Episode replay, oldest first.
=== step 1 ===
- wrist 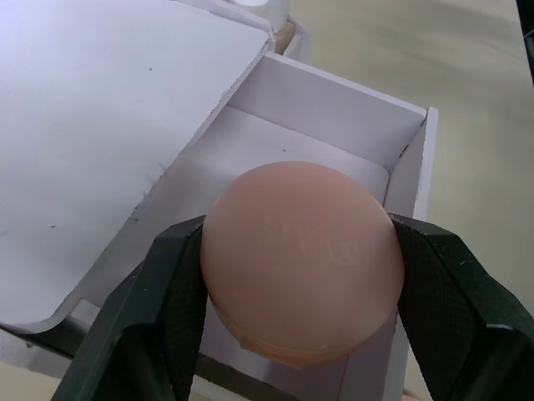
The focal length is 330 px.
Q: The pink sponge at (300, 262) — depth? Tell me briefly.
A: The depth is 7.6 cm.
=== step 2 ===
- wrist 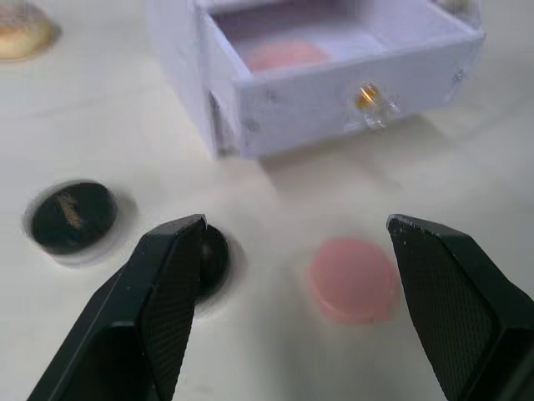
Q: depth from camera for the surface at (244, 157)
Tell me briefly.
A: The camera is 17.5 cm from the surface at (244, 157).
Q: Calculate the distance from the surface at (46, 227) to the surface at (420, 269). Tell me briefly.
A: Roughly 21.5 cm in a straight line.
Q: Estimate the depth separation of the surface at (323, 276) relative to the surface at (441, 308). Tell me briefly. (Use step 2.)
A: 11.6 cm.
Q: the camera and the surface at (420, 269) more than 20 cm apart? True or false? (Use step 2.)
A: false
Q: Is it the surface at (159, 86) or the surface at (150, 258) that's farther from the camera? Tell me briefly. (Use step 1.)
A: The surface at (159, 86), by depth.
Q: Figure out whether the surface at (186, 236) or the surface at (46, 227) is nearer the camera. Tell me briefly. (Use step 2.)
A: the surface at (186, 236)
